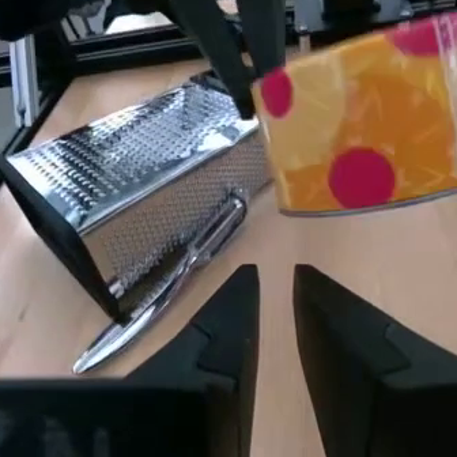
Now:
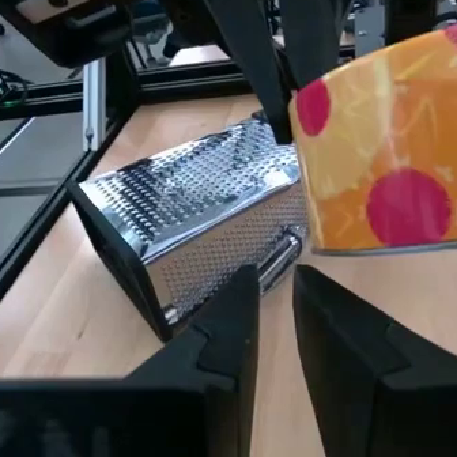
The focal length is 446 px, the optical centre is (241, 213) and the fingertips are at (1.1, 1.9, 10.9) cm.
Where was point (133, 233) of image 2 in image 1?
[68, 205]
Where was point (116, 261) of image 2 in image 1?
[55, 237]
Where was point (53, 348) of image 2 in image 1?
out of view
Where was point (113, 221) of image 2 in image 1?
[46, 194]
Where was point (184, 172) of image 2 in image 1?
[124, 142]
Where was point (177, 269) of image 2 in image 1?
[117, 239]
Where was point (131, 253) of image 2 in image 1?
[66, 226]
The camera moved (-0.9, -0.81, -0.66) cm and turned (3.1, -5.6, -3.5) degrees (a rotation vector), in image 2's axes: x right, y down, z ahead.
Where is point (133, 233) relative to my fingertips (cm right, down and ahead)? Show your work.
Same point in image 1: (68, 205)
Lens distortion: small, but there's too little parallax to triangulate reliably
Depth ≈ 27.4 cm
Right of the camera = (x - centre x) * depth / focal length = (133 - 241) * 27.4 / 446 = -6.6 cm
Down from the camera = (y - centre y) * depth / focal length = (233 - 213) * 27.4 / 446 = 1.2 cm
Offset = (right, down, depth) - fingertips = (-6.6, 1.2, 27.4) - (1.1, 1.9, 10.9) = (-7.7, -0.7, 16.5) cm
Would the fingertips close on that exact spot? no
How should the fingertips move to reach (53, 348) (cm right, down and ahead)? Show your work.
Same point in image 1: out of view, so can't triangulate
Depth ≈ 31.4 cm
Right of the camera ≈ -13.3 cm
Down from the camera ≈ 9.7 cm
Offset = (right, down, depth) - fingertips = (-13.3, 9.7, 31.4) - (1.1, 1.9, 10.9) = (-14.4, 7.8, 20.5) cm
Would the fingertips close on that exact spot? no
